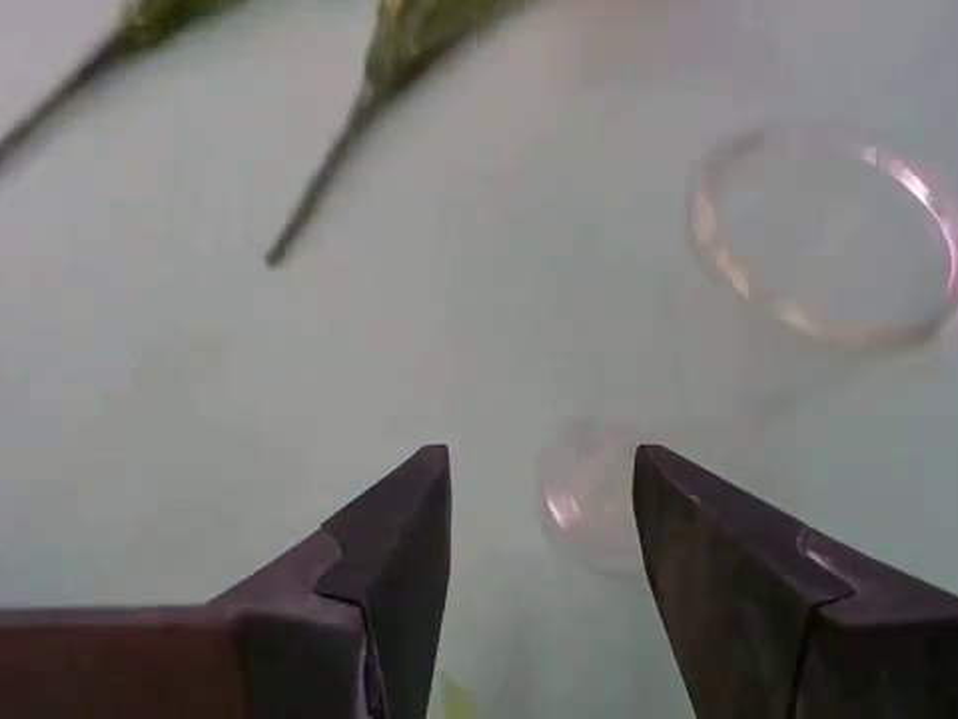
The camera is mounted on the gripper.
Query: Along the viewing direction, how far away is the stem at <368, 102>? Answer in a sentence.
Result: Its depth is about 30.2 centimetres.
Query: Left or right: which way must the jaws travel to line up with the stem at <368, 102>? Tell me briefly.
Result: From what I can see, left.
